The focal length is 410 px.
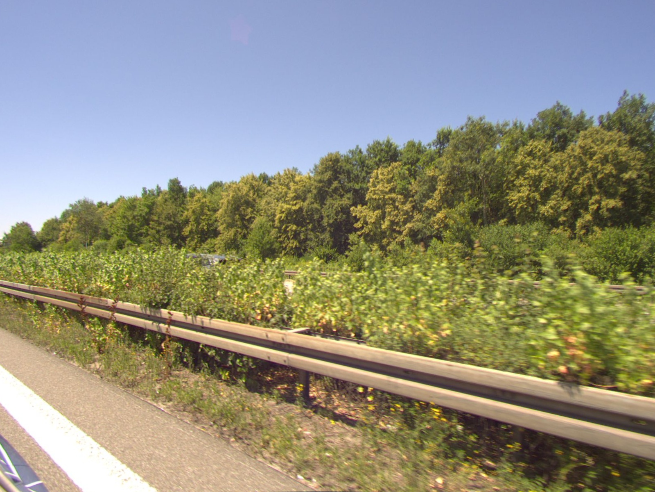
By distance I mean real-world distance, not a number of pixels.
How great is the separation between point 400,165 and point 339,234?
10.5m

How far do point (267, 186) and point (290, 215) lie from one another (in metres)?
14.4

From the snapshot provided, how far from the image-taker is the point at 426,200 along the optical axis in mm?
42082

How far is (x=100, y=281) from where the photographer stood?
7.15 metres

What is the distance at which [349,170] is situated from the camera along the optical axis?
162 feet

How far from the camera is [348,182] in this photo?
50400mm

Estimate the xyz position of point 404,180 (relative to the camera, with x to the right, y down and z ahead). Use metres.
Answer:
(8.27, -6.80, 43.93)

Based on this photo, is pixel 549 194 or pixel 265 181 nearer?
pixel 549 194

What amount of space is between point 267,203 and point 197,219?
18792mm

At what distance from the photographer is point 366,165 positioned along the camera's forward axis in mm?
48495

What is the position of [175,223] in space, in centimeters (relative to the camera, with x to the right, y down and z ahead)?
(-2773, -396, 7416)

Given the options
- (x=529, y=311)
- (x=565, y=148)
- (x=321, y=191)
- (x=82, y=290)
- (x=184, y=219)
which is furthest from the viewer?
(x=184, y=219)

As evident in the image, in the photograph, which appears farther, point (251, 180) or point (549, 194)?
point (251, 180)

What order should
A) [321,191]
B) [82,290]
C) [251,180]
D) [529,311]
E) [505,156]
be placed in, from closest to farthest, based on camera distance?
[529,311], [82,290], [505,156], [321,191], [251,180]

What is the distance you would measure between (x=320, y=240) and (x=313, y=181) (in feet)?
23.1

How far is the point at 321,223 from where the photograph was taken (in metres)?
49.3

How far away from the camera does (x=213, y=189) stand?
2851 inches

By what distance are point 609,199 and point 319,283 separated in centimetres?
3441

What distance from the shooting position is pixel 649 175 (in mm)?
31719

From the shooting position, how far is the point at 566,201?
109 feet

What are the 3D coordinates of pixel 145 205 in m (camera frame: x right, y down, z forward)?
(-34.17, -7.33, 76.10)

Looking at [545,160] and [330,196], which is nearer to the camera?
[545,160]

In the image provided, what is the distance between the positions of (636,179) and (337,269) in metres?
36.5
